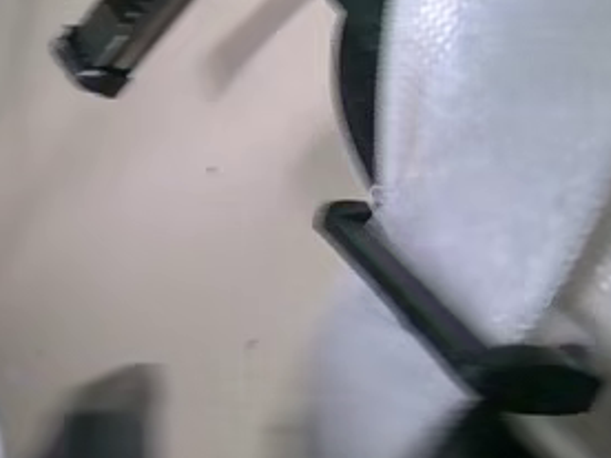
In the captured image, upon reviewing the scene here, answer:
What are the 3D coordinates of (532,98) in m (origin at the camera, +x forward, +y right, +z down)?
(0.080, 0.020, -0.011)

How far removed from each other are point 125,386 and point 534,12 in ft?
0.176

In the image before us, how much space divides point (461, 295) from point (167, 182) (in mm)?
118

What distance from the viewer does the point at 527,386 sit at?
0.073 meters

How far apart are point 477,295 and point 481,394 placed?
0.46 inches

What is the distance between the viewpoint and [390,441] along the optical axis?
77 mm

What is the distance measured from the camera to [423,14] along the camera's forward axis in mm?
89

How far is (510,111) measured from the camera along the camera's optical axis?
0.082m

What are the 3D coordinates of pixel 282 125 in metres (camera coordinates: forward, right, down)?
(0.178, -0.005, -0.021)

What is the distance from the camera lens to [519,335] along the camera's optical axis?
0.254 ft

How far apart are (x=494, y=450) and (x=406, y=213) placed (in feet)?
0.087

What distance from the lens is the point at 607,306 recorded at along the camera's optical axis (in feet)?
0.257

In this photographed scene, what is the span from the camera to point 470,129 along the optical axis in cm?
8.4

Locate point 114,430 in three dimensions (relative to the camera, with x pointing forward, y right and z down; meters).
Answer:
(0.079, -0.018, 0.019)

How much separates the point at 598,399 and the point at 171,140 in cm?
13.8

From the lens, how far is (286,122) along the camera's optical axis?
177mm

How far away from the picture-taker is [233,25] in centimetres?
19.6
